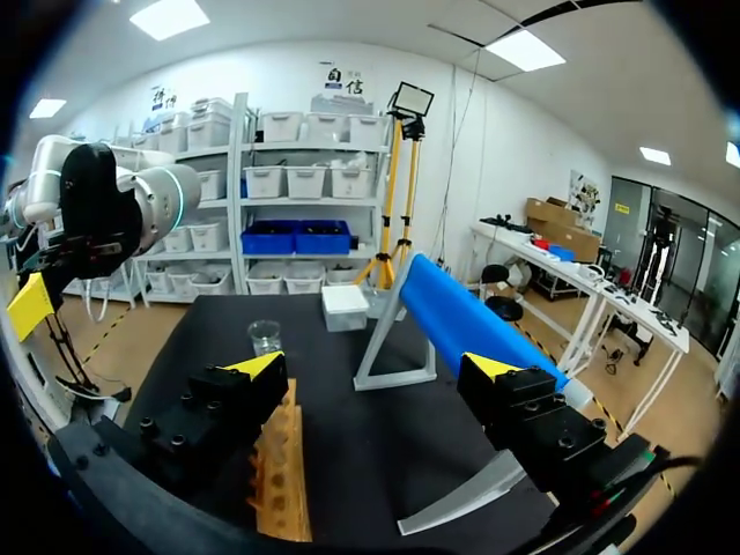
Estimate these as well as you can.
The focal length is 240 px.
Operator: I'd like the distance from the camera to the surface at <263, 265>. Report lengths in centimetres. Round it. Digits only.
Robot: 206
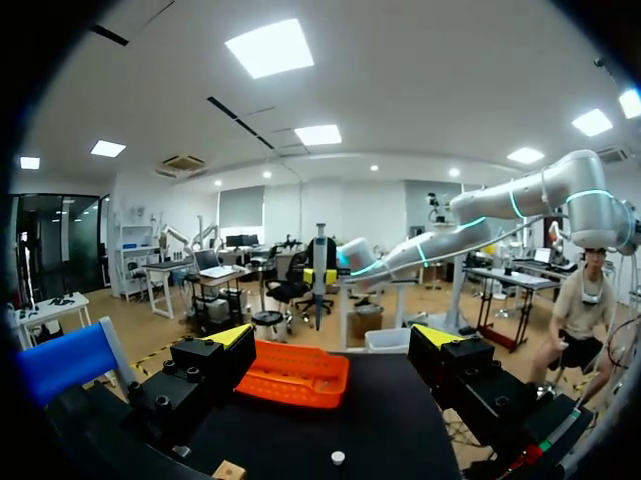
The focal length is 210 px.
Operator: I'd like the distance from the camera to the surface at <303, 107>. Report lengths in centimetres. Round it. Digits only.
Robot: 206
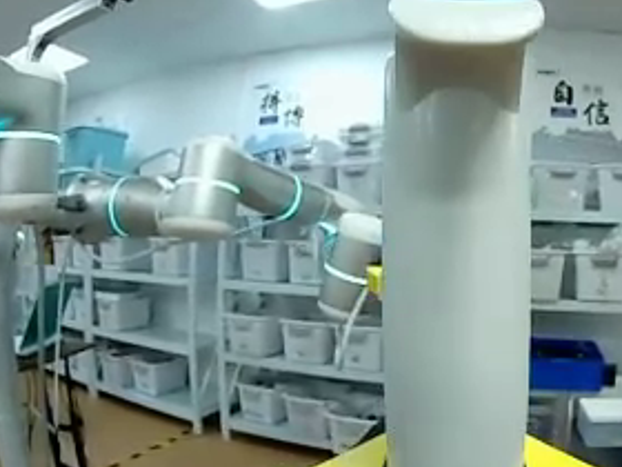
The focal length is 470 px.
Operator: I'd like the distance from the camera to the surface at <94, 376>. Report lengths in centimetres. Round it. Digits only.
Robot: 332
